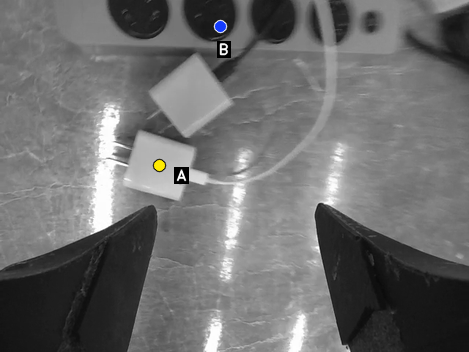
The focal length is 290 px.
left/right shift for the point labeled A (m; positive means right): -0.054
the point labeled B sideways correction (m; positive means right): -0.010
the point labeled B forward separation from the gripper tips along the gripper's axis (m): 0.118
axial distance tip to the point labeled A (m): 0.054
